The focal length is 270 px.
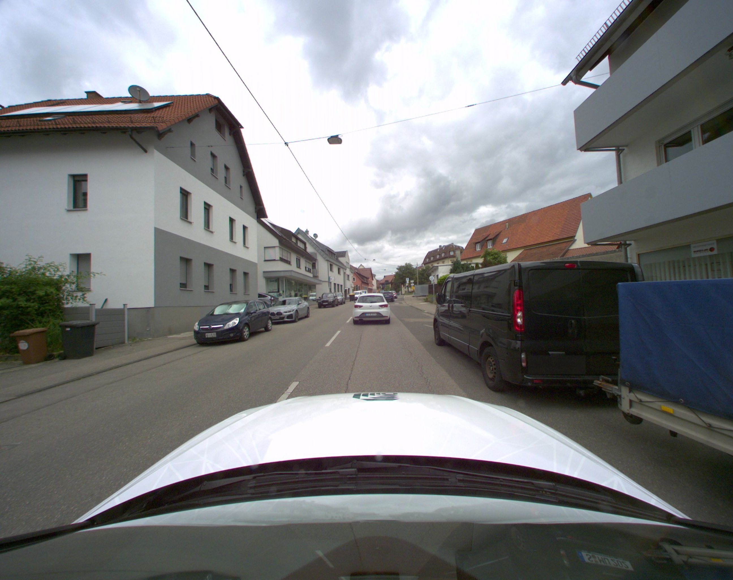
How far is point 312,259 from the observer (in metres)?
38.9

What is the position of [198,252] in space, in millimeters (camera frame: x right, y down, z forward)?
(-8790, -1811, 13921)

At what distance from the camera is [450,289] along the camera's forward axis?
6.44 metres

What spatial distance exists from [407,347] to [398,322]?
6.00 m

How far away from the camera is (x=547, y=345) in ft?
11.6

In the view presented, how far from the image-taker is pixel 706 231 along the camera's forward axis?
6.10m

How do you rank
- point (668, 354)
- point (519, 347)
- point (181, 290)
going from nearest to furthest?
point (668, 354)
point (519, 347)
point (181, 290)

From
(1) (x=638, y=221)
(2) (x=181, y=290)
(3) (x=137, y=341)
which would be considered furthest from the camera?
(2) (x=181, y=290)

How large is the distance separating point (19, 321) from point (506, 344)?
42.7ft

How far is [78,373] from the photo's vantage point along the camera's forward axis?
20.6ft

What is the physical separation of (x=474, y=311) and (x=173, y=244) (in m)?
13.1

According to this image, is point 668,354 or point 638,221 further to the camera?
point 638,221

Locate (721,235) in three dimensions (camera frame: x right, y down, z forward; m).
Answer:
(7.44, -1.11, 5.83)

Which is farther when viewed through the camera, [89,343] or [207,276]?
[207,276]

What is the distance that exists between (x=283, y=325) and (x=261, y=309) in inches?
113

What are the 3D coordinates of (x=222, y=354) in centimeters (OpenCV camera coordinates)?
(-411, 180, 756)

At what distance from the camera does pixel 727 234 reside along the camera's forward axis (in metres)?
5.71

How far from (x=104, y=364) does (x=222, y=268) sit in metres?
9.78

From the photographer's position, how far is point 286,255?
30427 millimetres

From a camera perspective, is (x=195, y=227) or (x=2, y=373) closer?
(x=2, y=373)

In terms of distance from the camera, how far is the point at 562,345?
3.56 meters

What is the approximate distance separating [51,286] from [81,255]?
3444 millimetres

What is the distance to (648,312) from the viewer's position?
7.39 feet
